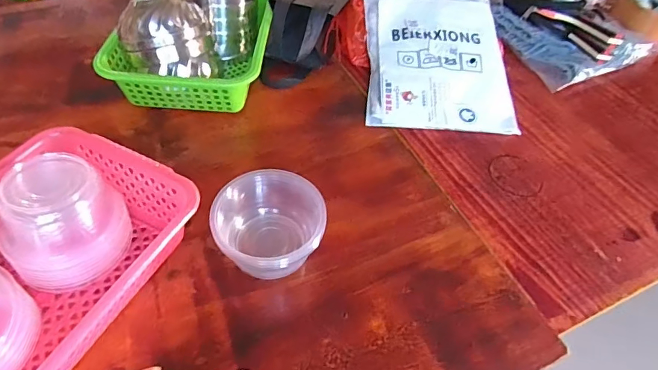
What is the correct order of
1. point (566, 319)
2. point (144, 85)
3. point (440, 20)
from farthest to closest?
point (440, 20)
point (144, 85)
point (566, 319)

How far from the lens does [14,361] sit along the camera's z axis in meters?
0.40

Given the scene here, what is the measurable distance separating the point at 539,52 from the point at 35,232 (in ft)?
2.62

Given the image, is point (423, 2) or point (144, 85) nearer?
point (144, 85)

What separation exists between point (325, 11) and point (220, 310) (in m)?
0.46

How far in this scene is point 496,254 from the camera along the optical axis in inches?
20.43

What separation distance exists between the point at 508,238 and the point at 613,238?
136 mm

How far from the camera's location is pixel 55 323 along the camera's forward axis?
433 mm

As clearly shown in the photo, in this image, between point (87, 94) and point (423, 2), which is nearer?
point (87, 94)

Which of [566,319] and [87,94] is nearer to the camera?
[566,319]

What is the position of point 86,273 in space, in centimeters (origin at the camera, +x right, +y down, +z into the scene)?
(-25.2, 9.1, 45.6)

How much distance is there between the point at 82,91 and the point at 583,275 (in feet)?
2.35

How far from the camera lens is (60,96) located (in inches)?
25.32

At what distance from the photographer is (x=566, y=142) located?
0.65 m

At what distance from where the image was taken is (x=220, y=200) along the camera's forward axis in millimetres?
455

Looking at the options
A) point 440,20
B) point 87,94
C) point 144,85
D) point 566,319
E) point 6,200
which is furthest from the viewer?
point 440,20

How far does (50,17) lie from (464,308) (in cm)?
85.0

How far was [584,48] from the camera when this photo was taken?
2.474ft

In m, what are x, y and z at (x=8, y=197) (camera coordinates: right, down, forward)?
(-0.301, 0.011, 0.407)

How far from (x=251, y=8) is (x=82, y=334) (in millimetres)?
533

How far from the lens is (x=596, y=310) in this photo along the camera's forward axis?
1.600ft

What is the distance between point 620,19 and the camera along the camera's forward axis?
0.90 meters

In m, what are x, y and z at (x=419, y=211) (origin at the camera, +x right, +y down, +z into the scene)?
(0.112, 0.032, 0.549)
